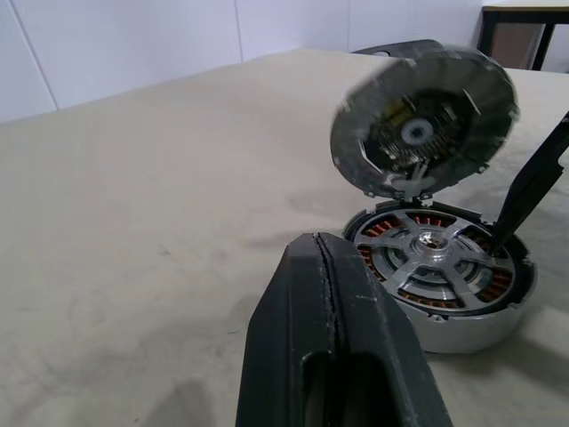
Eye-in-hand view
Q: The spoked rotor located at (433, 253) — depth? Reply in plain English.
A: About 16.8 cm.
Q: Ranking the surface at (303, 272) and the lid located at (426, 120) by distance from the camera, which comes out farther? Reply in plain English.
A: Looks like the lid located at (426, 120).
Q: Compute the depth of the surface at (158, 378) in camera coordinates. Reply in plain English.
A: Looks like 15.4 cm.
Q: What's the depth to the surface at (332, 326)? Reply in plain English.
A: The surface at (332, 326) sits about 6.2 cm away.
